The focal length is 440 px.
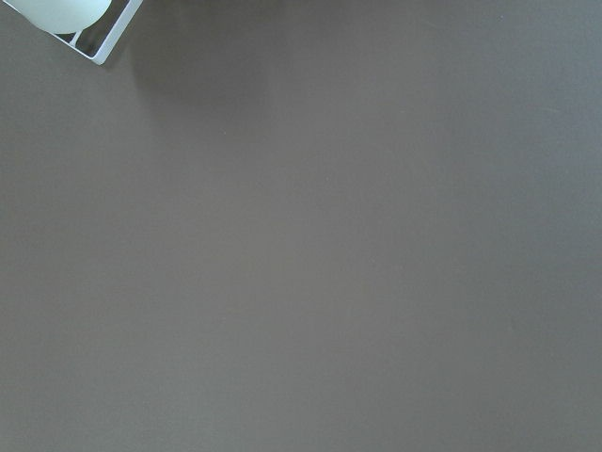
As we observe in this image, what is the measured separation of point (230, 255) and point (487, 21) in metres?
0.300

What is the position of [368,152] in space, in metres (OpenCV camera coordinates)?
(0.058, -0.066, 0.379)

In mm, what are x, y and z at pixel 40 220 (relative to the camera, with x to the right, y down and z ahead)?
(-234, -7, 392)

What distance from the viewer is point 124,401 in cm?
39.0

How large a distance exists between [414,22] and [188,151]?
0.225 metres

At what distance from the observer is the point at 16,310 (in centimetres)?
39.4

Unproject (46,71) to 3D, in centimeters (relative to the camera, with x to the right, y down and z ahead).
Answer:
(-22.9, -14.1, 39.1)

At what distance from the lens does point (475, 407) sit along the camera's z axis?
14.78 inches

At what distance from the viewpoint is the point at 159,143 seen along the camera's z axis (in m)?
0.387

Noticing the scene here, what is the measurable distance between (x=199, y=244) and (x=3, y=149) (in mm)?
199

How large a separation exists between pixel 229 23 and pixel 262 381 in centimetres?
31.6

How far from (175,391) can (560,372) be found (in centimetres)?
33.3

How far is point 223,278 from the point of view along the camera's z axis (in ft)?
1.263

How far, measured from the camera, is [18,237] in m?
0.393

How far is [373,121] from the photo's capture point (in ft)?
1.243

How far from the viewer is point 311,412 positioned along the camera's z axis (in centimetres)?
38.2

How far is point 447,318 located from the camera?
376 millimetres

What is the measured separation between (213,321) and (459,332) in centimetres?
21.4
